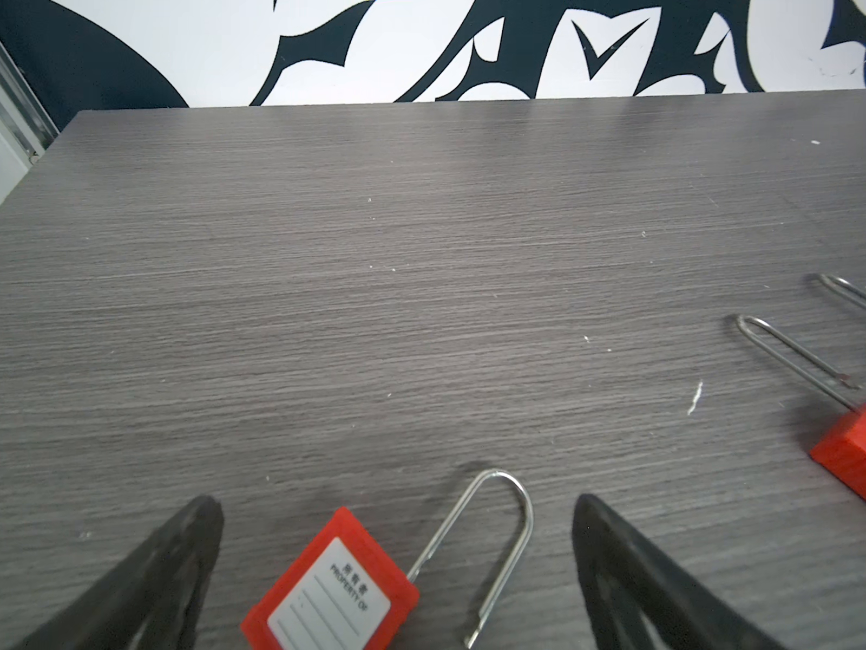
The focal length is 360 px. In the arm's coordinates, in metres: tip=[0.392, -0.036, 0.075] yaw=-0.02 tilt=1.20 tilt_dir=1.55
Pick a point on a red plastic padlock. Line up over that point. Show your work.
Red plastic padlock: at (336, 585)
Going straight down, the gripper lands at: (387, 556)
Error right in the image: about -0.017 m
Error up in the image: about -0.007 m
Image right, in the arm's axes = (cos(yaw), sin(yaw)) = (cos(-0.02), sin(-0.02)) = (1.000, -0.020)
Image up, in the arm's axes = (-sin(yaw), cos(yaw)) = (0.020, 1.000)
Move = error right * image right + error up * image up = -0.017 * (1.000, -0.020) + (-0.007) * (0.020, 1.000) = (-0.017, -0.007) m
New position = tip + move = (0.392, -0.036) + (-0.017, -0.007) = (0.375, -0.043) m
Distance to move = sqrt((-0.017)^2 + (-0.007)^2) = 0.018 m
Lined up before the move (within 0.02 m)? 0.018 < 0.02, so yes
